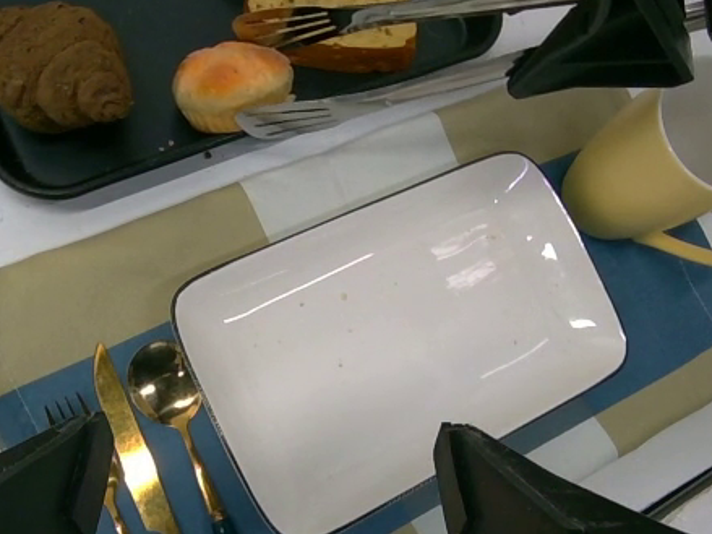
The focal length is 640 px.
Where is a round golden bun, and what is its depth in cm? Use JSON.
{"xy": [232, 83], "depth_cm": 34.5}
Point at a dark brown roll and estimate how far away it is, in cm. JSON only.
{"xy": [55, 65], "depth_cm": 31.3}
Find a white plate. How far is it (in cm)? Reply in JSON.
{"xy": [403, 336], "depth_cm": 37.6}
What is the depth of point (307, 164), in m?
0.382
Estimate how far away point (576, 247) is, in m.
0.392
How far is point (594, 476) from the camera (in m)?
0.395
